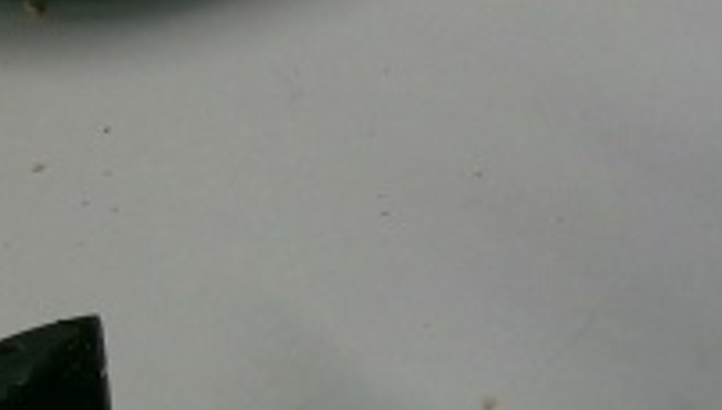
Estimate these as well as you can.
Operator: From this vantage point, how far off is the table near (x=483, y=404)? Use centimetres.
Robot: 12.0 cm
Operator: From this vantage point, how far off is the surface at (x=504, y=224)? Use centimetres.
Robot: 14.0 cm
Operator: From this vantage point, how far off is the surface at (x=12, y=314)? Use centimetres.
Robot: 14.3 cm
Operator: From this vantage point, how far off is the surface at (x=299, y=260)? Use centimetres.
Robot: 14.2 cm
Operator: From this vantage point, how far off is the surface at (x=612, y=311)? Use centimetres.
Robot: 12.7 cm
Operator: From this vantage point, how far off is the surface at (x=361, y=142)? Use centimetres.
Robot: 15.7 cm
